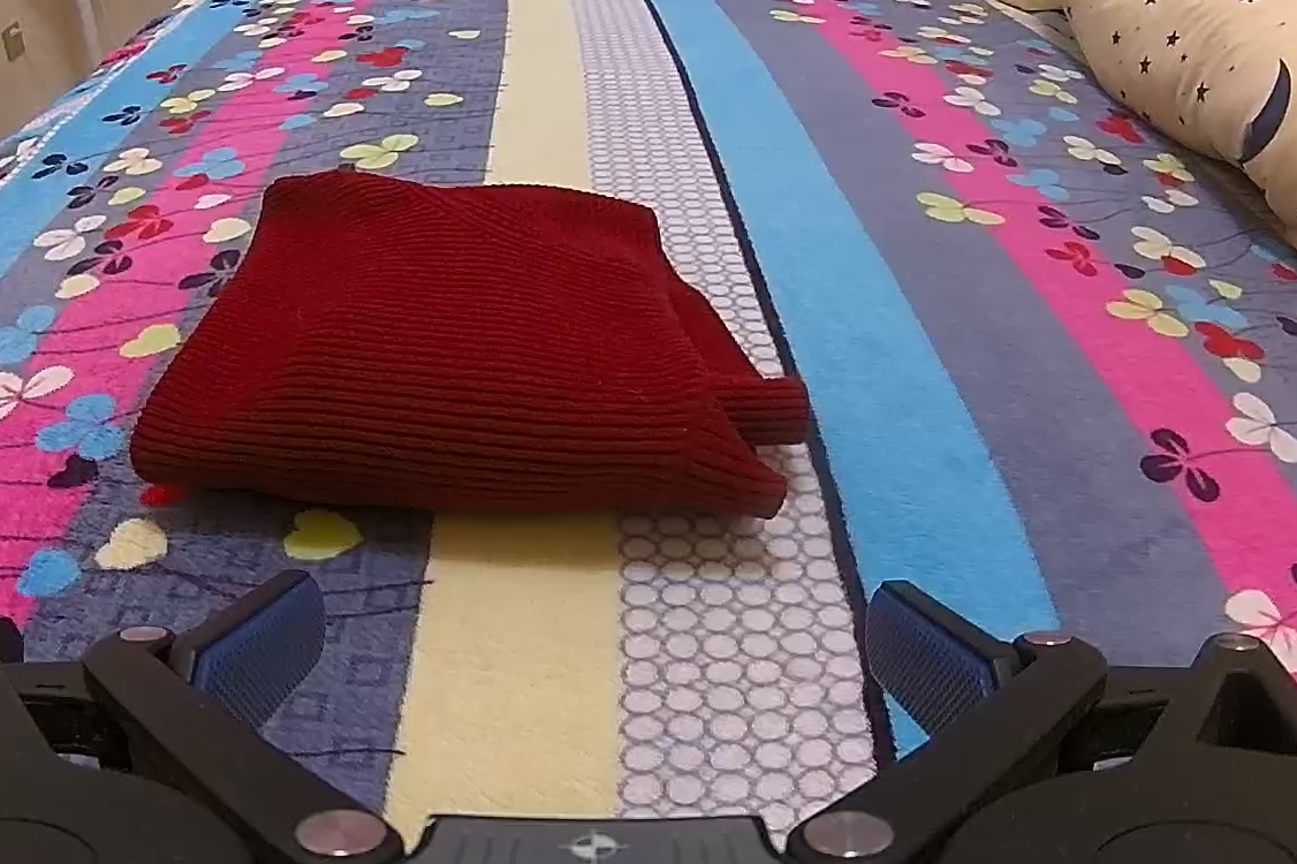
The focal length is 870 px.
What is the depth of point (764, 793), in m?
0.32
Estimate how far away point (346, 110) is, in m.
0.86
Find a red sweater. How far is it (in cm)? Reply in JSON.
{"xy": [409, 345], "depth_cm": 40.3}
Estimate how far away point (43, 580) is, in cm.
38.5
